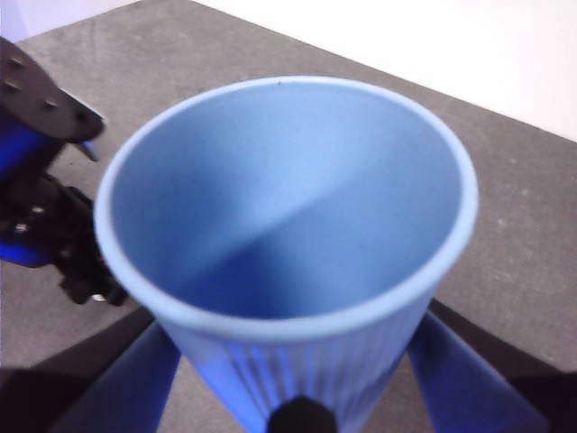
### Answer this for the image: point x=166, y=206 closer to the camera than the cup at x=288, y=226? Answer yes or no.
Yes.

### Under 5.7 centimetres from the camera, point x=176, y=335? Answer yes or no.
No.

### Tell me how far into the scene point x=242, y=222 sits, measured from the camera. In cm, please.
12.6 centimetres.

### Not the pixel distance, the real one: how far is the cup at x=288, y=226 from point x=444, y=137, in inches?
2.4 inches.

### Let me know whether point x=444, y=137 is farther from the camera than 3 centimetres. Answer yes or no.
Yes.

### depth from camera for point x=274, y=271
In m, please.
0.141 metres.

